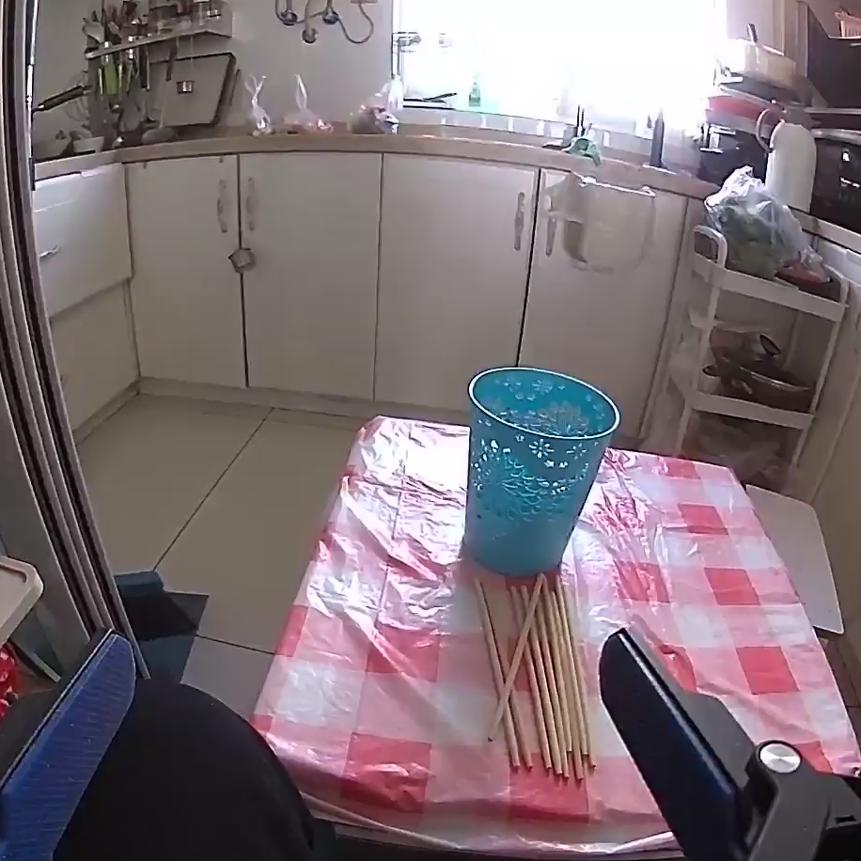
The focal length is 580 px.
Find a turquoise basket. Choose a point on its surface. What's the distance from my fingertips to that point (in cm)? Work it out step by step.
Where the fingertips would meet: at (361, 620), depth ~ 13.1 cm
Turquoise basket: at (521, 507), depth ~ 46.4 cm
Forward = object depth - fingertip depth = 46.4 - 13.1 = 33.3 cm
Right of the fingertips ~ 13.1 cm
Down from the fingertips ~ -0.4 cm
Total distance = sqrt(forward**2 + right**2 + down**2) = sqrt(33.3**2 + 13.1**2 + (-0.4)**2) = 35.8 cm
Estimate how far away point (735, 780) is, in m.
0.062
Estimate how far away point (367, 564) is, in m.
0.518
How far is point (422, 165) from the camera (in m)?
1.212
